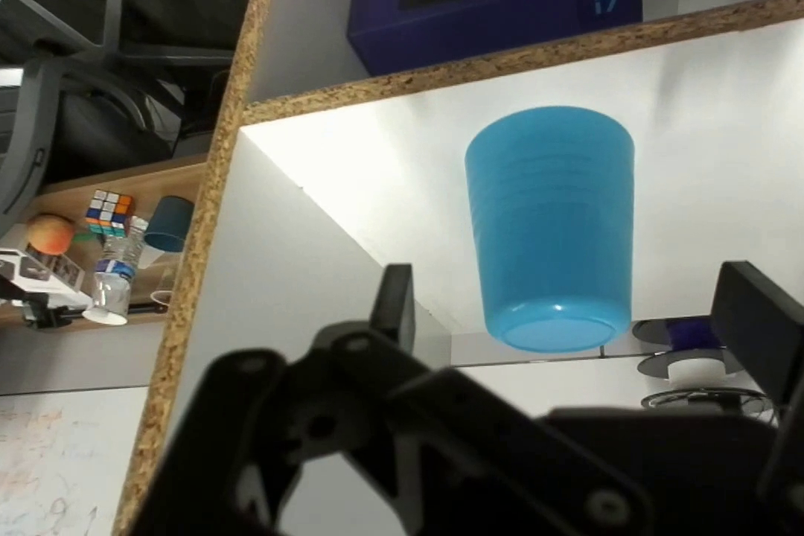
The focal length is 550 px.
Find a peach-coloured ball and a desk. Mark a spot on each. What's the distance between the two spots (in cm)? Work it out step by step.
Peach-coloured ball: pixel (49, 234), depth ≈ 95.2 cm
Desk: pixel (141, 182), depth ≈ 89.2 cm
Difference in the image plane ≈ 21.4 cm
Depth difference = 95.2 − 89.2 = 6.0 cm
Total distance = √(difference in the image plane² + depth difference²) = √(21.4² + 6.0²) = 22.2 cm
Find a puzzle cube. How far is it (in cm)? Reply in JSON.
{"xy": [109, 212], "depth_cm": 90.2}
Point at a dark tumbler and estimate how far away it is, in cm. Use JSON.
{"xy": [170, 222], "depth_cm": 92.1}
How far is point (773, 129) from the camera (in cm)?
23.4
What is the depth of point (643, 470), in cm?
8.2
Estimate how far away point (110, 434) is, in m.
1.37
